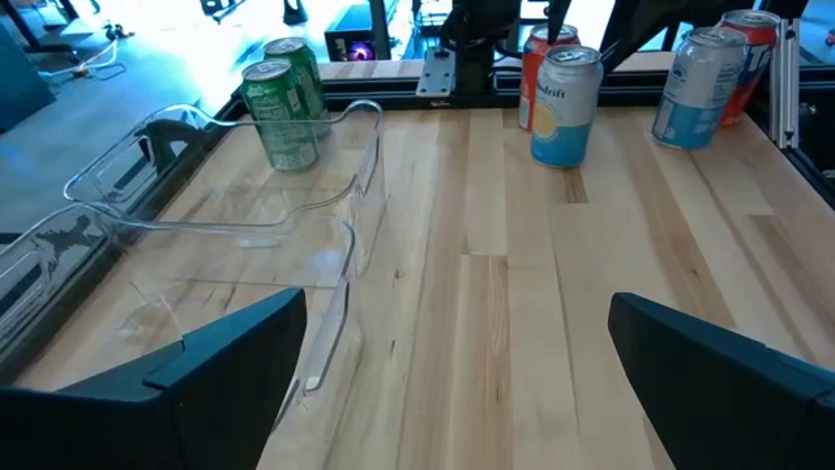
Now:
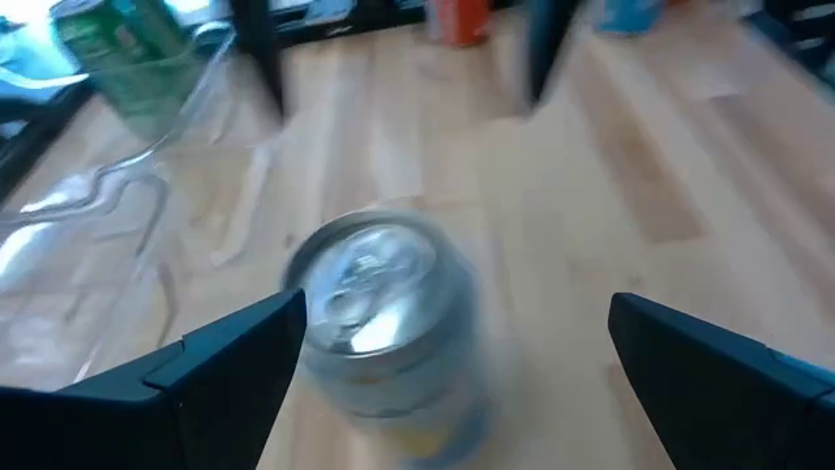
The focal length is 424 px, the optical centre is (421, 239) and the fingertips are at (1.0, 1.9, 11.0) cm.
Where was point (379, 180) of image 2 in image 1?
[470, 236]
